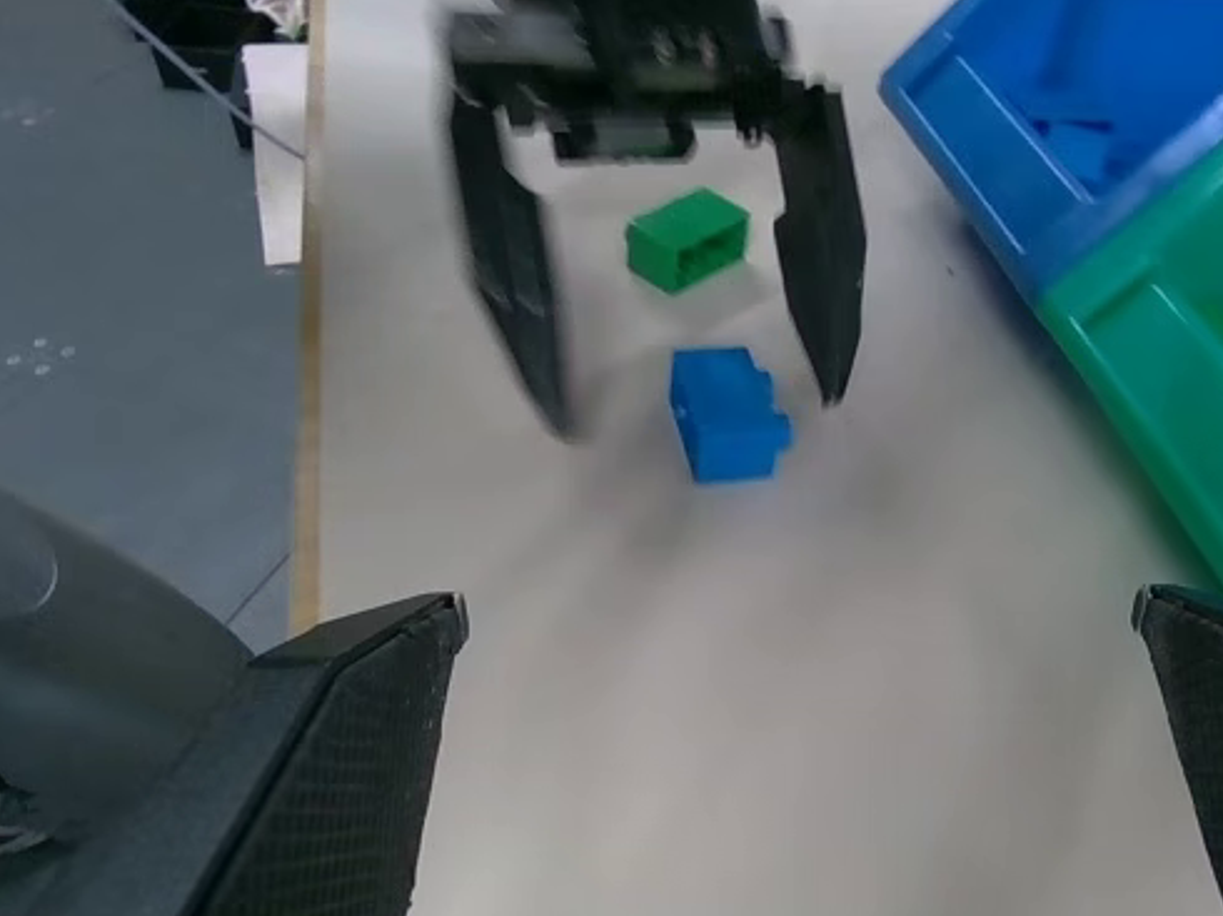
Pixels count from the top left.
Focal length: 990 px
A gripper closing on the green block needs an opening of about 0.024 m.
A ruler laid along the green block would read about 0.037 m.
